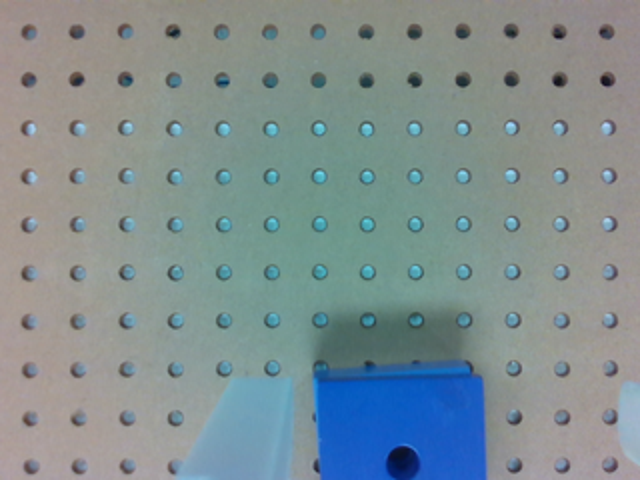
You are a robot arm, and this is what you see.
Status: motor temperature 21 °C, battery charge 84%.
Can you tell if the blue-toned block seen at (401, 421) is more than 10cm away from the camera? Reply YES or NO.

YES

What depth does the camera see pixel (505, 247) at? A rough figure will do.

Approximately 33cm

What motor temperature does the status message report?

21 °C

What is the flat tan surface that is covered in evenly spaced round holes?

It appears to be a pegboard.

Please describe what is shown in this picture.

The picture shows a blue block with a round hole in front of a tan pegboard, with pale gripper fingers visible on either side of the block.

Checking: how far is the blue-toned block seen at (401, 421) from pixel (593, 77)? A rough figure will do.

Approximately 20cm

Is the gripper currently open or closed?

The gripper is open.

